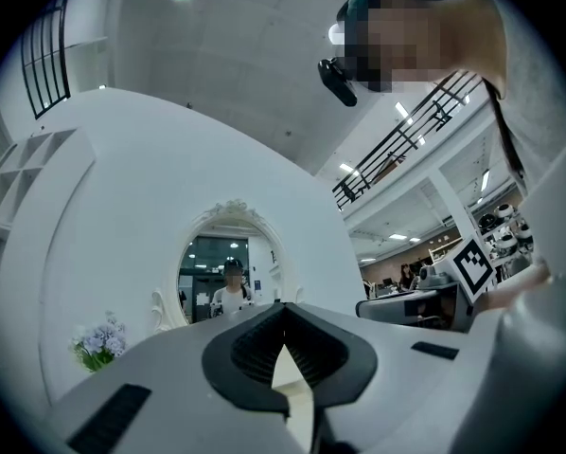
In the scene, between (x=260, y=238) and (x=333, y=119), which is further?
(x=333, y=119)

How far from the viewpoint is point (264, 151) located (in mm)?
1140

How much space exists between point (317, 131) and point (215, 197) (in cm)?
414.8

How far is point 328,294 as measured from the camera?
73.3cm

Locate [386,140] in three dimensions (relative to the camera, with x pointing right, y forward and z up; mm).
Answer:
(2223, 2425, 1865)

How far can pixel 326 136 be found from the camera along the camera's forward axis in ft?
12.228

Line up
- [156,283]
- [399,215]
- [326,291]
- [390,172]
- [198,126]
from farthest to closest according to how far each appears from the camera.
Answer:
[399,215]
[390,172]
[198,126]
[326,291]
[156,283]

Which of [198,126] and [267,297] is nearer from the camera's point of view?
[267,297]

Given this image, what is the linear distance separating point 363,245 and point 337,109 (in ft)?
12.945

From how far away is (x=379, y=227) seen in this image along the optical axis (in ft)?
10.994

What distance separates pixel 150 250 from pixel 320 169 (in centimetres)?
512.1

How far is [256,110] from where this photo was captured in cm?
315.7

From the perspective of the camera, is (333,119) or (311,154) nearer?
(333,119)

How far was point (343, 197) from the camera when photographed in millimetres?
3531

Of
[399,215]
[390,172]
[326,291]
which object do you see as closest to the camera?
[326,291]

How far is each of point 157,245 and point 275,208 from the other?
62.8 centimetres

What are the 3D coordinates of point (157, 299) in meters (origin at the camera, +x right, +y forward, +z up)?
(-0.435, 0.364, -0.251)

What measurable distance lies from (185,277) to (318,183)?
1.242m

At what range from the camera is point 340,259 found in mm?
920

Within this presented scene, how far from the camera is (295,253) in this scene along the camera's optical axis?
29.56 inches

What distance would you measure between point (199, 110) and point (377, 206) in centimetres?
496.7

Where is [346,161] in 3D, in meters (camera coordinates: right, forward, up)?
(2.171, 4.412, 2.234)

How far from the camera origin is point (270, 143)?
4.034m
